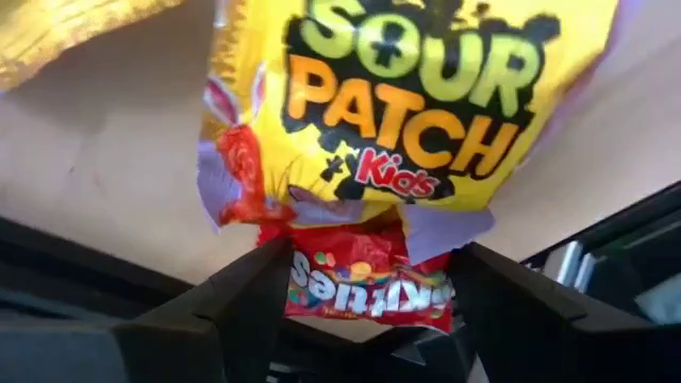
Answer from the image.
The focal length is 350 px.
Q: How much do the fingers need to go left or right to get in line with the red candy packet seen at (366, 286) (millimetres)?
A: 3mm left
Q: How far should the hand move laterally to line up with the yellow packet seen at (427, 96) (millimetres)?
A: 4mm right
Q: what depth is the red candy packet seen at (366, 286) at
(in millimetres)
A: approx. 98mm
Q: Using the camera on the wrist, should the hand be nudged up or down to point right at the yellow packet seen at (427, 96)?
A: up
